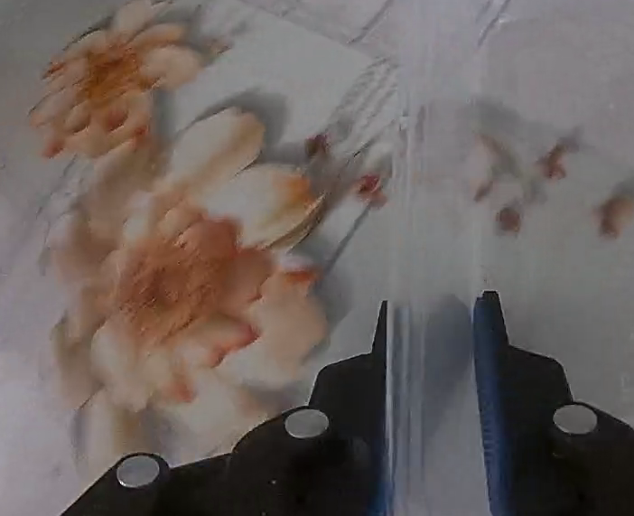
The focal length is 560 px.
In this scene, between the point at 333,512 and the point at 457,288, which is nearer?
the point at 333,512

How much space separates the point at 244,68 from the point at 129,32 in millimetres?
55

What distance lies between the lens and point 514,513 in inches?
2.64

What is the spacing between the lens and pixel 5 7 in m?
0.215

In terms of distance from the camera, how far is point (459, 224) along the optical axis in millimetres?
133

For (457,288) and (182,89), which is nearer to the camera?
(457,288)

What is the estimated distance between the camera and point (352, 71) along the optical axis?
154 mm

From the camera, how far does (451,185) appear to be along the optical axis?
13.6 centimetres

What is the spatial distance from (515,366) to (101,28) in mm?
185

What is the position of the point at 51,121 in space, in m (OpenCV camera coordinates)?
(-0.097, -0.044, 0.179)

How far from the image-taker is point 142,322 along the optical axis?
146 millimetres

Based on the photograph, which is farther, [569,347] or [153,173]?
[153,173]

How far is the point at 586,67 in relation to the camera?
137mm

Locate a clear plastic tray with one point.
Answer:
[621,92]

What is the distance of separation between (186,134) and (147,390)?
0.244 feet

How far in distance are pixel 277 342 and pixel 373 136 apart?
2.34 inches

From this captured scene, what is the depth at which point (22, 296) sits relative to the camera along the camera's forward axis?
0.523 ft

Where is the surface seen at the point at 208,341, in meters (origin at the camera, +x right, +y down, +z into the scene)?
(-0.028, 0.021, 0.140)
